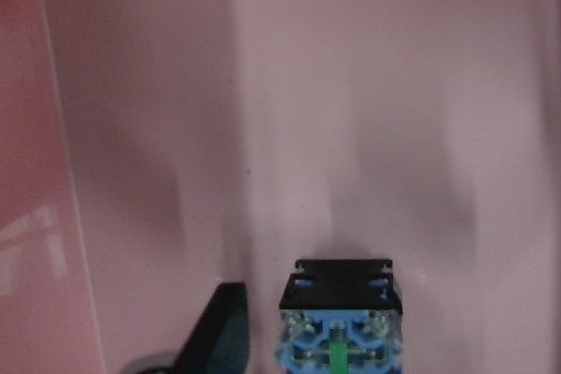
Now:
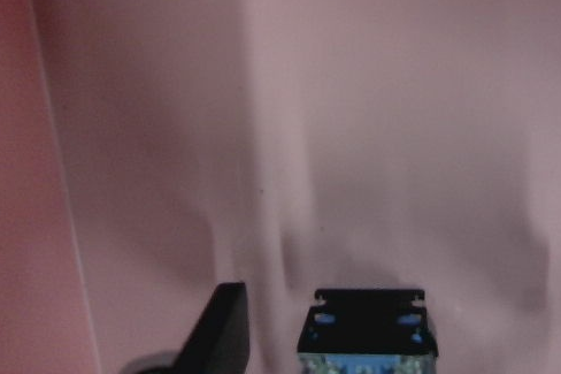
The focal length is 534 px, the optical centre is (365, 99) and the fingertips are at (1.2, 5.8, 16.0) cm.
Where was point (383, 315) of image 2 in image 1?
[355, 280]
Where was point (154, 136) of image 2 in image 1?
[152, 123]
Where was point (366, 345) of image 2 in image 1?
[340, 303]
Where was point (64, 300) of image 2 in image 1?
[68, 272]
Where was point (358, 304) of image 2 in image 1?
[333, 271]
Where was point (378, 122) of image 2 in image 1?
[350, 111]
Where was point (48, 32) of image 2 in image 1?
[58, 30]
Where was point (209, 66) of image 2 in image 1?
[203, 61]
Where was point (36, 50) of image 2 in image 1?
[46, 45]
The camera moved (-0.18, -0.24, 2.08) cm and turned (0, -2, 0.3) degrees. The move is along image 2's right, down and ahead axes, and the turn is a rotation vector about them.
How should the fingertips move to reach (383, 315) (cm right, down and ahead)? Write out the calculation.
Same point in image 1: (355, 280)
Lens distortion: small
Corrected for the turn = (355, 280) rotated by (0, 2, -0.3) degrees = (375, 280)
Disparity in y = 280 - 315 = -35 px
Pixels from centre = 280 - 99 = 181 px
Depth = (focal length * move down - pixels from centre * move ahead) / disparity = (534 * (-0.24) - 181 * 2.08) / (-35) = (-128.16 - 376.48) / (-35) = -504.64 / (-35) = 14.4 cm
Right of the camera = (x - centre x) * depth / focal length = (383 - 365) * 14.4 / 534 = 0.5 cm
Down from the camera = (y - centre y) * depth / focal length = (315 - 99) * 14.4 / 534 = 5.8 cm
From the fingertips = (right, down, depth) - fingertips = (0.5, 5.8, 14.4) - (1.2, 5.8, 16.0) = (-0.7, 0.0, -1.6) cm
Between the fingers? yes
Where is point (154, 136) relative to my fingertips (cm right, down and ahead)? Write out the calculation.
Same point in image 1: (152, 123)
Lens distortion: small
Corrected for the turn = (152, 123) rotated by (0, 2, -0.3) degrees = (173, 124)
Disparity in x = 173 - 154 = 19 px
Pixels from centre = 173 - 365 = -192 px
Depth = (focal length * move right - pixels from centre * move ahead) / disparity = (534 * (-0.18) - (-192) * 2.08) / 19 = (-96.12 - (-399.36)) / 19 = 303.24 / 19 = 16.0 cm
Right of the camera = (x - centre x) * depth / focal length = (154 - 365) * 16.0 / 534 = -6.3 cm
Down from the camera = (y - centre y) * depth / focal length = (136 - 99) * 16.0 / 534 = 1.1 cm
From the fingertips = (right, down, depth) - fingertips = (-6.3, 1.1, 16.0) - (1.2, 5.8, 16.0) = (-7.5, -4.7, 0.0) cm
Between the fingers? no
